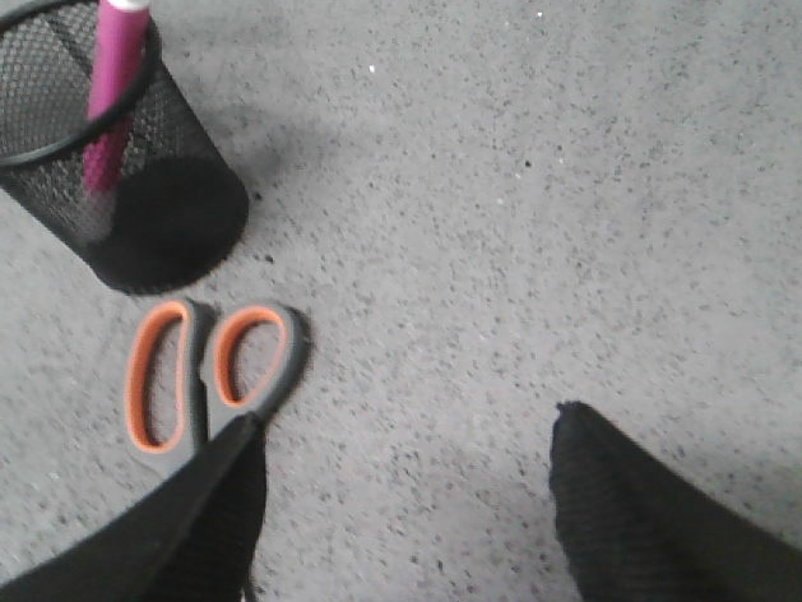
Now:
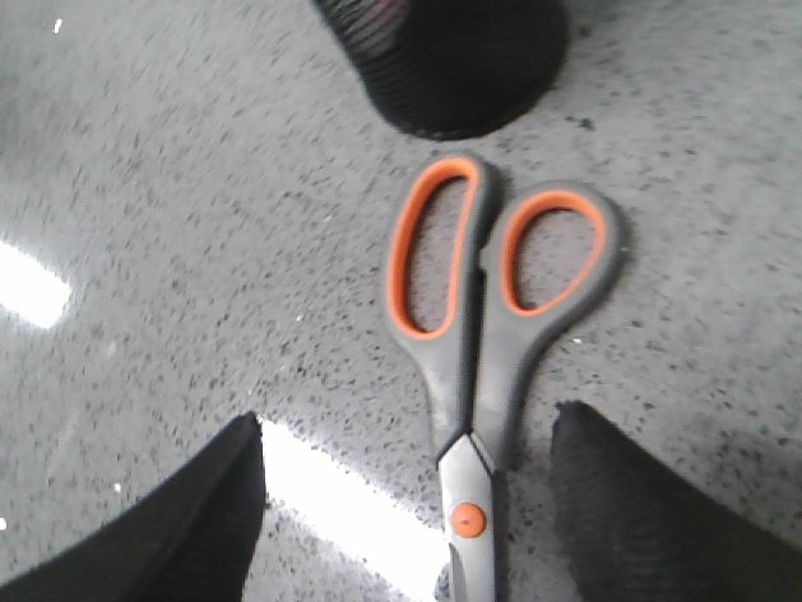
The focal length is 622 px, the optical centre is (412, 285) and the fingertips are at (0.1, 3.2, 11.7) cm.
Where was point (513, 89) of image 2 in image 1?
[210, 245]
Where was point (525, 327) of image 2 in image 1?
[239, 415]
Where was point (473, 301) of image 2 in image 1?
[199, 410]
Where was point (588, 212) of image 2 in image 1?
[276, 320]
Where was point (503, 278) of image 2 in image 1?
[218, 384]
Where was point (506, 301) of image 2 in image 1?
[223, 400]
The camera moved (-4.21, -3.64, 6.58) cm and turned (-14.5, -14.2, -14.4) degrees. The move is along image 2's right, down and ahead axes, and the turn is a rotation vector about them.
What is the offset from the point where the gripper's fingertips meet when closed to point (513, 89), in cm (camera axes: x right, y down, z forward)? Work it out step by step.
Match in image 1: (210, 245)
Lens distortion: small
Corrected for the turn = (210, 245) rotated by (14.5, 14.2, 14.4) degrees = (400, 56)
Parallax in x = 400 - 513 = -113 px
Pixels from centre = 400 - 412 = -12 px
Depth = (focal length × move right - pixels from centre × move ahead) / parallax = (622 × (-4.21) - (-12) × 6.58) / (-113) = (-2618.62 - (-78.96)) / (-113) = -2539.66 / (-113) = 22.5 cm
Right of the camera = (x - centre x) × depth / focal length = (513 - 412) × 22.5 / 622 = 3.7 cm
Down from the camera = (y - centre y) × depth / focal length = (89 - 285) × 22.5 / 622 = -7.1 cm
Offset = (right, down, depth) - fingertips = (3.7, -7.1, 22.5) - (0.1, 3.2, 11.7) = (3.6, -10.3, 10.8) cm
Would closing now pinch that exact spot? no
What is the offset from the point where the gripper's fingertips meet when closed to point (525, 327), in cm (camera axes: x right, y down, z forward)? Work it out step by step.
Match in image 1: (239, 415)
Lens distortion: small
Corrected for the turn = (239, 415) rotated by (14.5, 14.2, 14.4) degrees = (392, 229)
Parallax in x = 392 - 525 = -133 px
Pixels from centre = 392 - 412 = -20 px
Depth = (focal length × move right - pixels from centre × move ahead) / parallax = (622 × (-4.21) - (-20) × 6.58) / (-133) = (-2618.62 - (-131.6)) / (-133) = -2487.02 / (-133) = 18.7 cm
Right of the camera = (x - centre x) × depth / focal length = (525 - 412) × 18.7 / 622 = 3.4 cm
Down from the camera = (y - centre y) × depth / focal length = (327 - 285) × 18.7 / 622 = 1.3 cm
Offset = (right, down, depth) - fingertips = (3.4, 1.3, 18.7) - (0.1, 3.2, 11.7) = (3.3, -1.9, 7.0) cm
Would closing now pinch that exact spot? no
